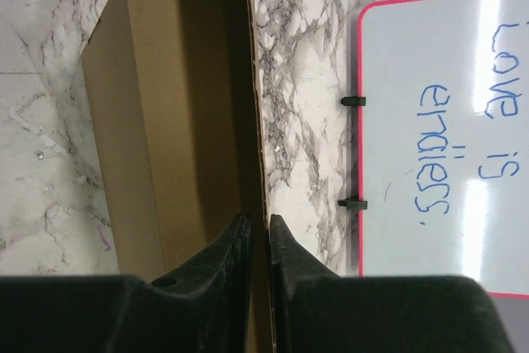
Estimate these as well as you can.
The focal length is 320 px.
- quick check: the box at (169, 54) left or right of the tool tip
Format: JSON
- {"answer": "left"}
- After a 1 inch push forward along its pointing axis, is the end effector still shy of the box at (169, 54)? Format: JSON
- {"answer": true}
